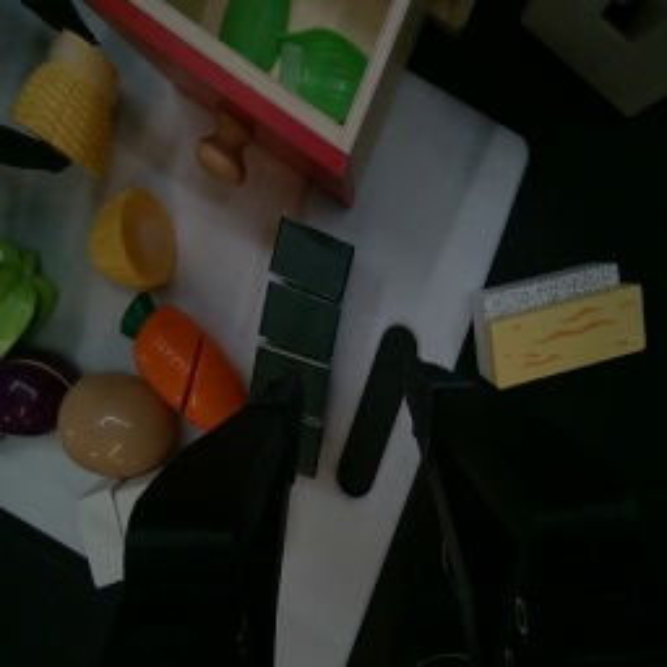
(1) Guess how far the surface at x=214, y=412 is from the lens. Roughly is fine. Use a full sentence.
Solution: The surface at x=214, y=412 appears at a camera distance of 235 millimeters.
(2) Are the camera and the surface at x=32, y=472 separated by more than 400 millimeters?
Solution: no
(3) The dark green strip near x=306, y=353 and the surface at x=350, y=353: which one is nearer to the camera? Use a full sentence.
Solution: Of the dark green strip near x=306, y=353 and the surface at x=350, y=353, the camera is closer to the dark green strip near x=306, y=353.
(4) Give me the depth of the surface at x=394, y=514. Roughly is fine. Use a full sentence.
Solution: Along the camera's viewing axis, the surface at x=394, y=514 is 263 millimeters out.
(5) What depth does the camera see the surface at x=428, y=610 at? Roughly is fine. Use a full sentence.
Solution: The distance between the camera and the surface at x=428, y=610 comes out to 268 millimeters.
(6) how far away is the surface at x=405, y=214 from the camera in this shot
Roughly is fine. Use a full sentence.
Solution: Relative to the camera, the surface at x=405, y=214 sits at a depth of 253 millimeters.
